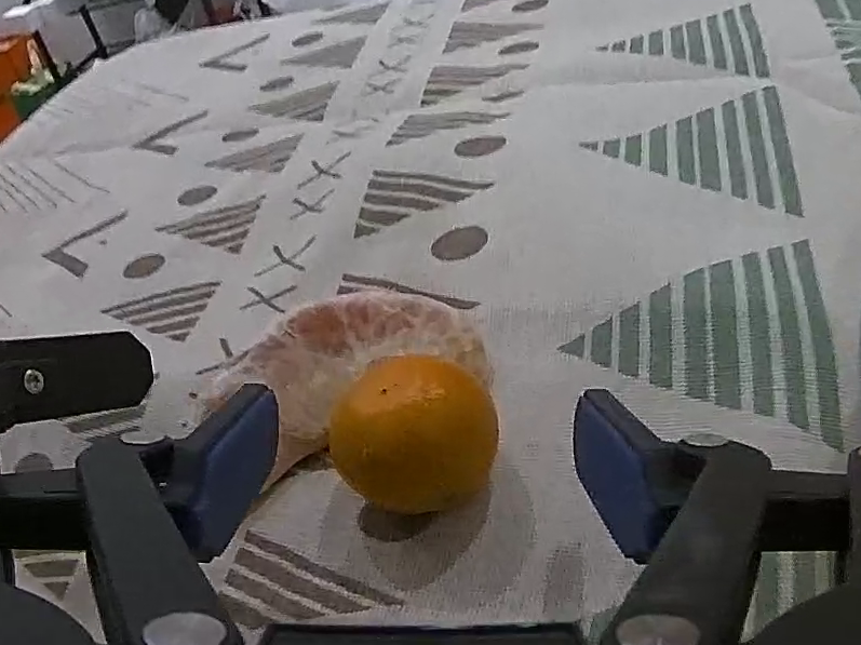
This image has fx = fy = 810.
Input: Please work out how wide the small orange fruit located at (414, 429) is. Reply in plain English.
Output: The small orange fruit located at (414, 429): about 3.9 centimeters.
